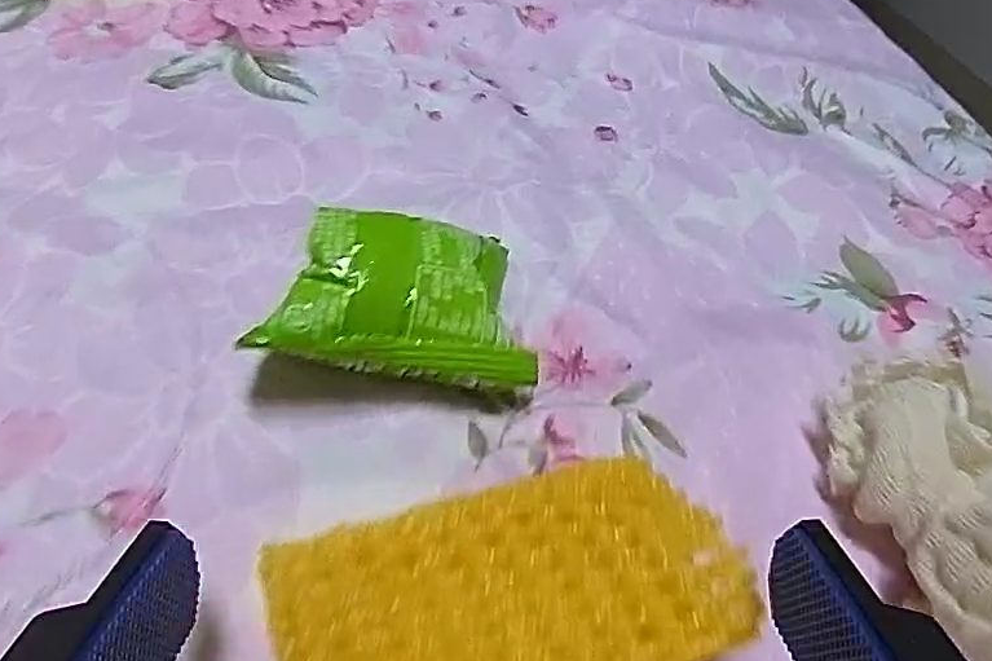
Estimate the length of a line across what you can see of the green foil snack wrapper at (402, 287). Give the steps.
True size ≈ 3.6 cm
Opposite edges: (384, 377), (417, 216)
Size in pixels = √((417 - 384)² + (377 - 216)²) = 164 px
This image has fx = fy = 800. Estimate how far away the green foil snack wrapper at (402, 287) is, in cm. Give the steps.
Depth = focal length · true size / size in pixels = 800 · 3.6 / 164 = 17.6 cm
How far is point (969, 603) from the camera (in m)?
0.122
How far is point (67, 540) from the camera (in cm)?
13.7
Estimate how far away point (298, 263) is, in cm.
19.4
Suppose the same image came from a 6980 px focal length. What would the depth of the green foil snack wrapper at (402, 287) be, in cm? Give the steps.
Depth = focal length · true size / size in pixels = 6980 · 3.6 / 164 = 153.2 cm
